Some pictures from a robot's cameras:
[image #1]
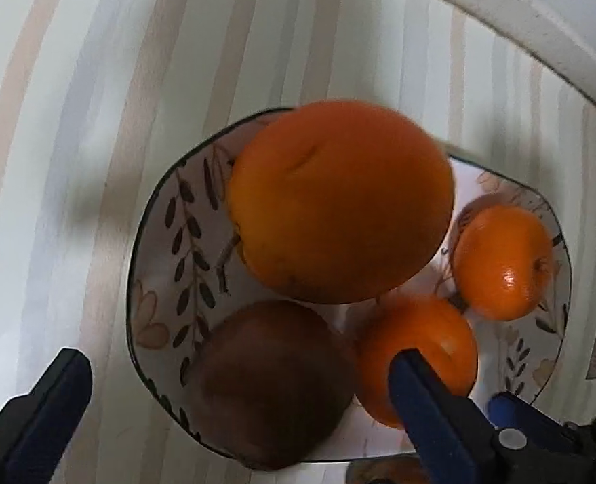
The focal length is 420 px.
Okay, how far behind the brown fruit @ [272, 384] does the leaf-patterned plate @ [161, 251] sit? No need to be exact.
30 millimeters
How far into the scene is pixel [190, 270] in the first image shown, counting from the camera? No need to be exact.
171 millimeters
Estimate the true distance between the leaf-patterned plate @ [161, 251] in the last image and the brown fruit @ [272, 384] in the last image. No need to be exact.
69 millimeters
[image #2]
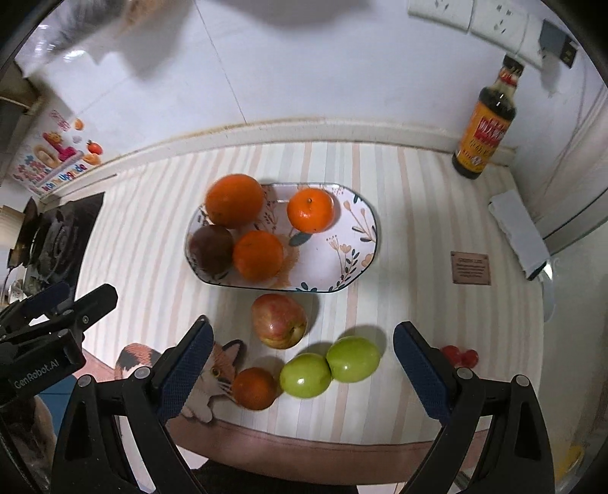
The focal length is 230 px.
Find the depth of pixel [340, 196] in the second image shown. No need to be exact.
322 millimeters
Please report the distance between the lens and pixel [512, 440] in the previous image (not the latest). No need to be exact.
75 millimeters
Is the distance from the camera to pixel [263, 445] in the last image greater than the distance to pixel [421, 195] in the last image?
no
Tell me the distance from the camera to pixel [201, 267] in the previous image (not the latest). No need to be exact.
175 millimeters
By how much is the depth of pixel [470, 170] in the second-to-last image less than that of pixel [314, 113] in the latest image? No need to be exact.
137 millimeters
